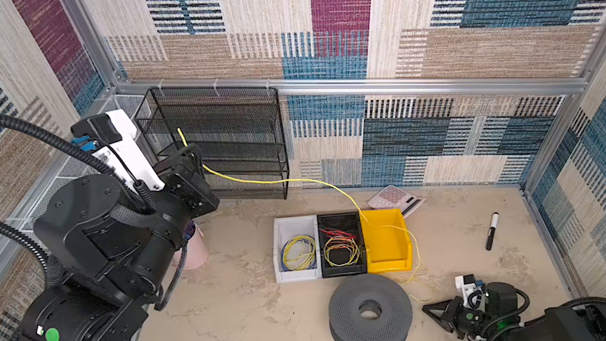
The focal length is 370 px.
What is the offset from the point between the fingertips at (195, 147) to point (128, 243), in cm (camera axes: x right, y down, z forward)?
0.4, 11.9, -16.7
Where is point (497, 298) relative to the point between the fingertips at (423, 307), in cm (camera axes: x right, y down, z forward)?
11.4, -5.5, -16.2
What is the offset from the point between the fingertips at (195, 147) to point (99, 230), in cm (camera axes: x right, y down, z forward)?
-0.4, 10.7, -19.3
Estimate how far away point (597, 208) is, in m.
0.959
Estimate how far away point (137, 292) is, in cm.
37.1
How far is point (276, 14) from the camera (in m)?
0.850
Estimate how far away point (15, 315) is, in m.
0.657
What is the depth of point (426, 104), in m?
1.057
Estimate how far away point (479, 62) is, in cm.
95.6
